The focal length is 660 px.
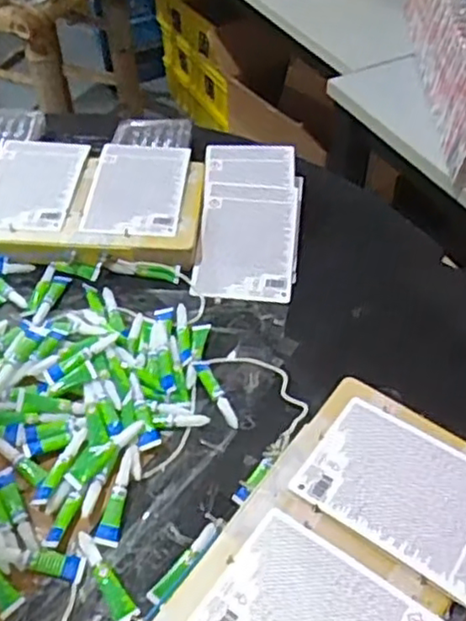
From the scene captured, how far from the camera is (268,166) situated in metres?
0.85

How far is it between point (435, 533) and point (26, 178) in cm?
62.3

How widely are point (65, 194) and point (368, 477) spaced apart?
0.49m

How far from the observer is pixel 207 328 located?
0.72 meters

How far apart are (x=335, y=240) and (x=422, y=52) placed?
0.46 m

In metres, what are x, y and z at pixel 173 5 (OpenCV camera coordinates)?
(-0.194, -0.996, 2.137)

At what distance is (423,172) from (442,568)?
0.59 meters

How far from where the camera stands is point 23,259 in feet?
2.55

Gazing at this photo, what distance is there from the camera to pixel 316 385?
0.68 m

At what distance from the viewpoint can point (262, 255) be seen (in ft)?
2.56

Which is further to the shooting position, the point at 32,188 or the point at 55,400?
the point at 32,188

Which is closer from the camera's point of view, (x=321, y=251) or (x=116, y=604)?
(x=116, y=604)

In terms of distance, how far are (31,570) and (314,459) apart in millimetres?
251

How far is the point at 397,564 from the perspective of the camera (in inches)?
20.40

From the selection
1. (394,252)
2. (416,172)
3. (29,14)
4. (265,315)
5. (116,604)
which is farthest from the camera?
(29,14)

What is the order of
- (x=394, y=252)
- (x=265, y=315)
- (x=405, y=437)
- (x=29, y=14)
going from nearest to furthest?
(x=405, y=437) < (x=265, y=315) < (x=394, y=252) < (x=29, y=14)

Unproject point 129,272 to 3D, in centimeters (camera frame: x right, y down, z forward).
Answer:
(-12.2, -4.5, 77.8)

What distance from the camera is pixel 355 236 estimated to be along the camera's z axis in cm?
82.8

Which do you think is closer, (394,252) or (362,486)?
(362,486)

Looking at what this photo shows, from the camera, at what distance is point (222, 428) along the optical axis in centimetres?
63.8

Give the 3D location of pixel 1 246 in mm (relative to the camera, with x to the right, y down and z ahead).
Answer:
(-270, -74, 770)

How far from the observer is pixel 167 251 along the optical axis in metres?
0.76

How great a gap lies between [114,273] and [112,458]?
0.26 metres
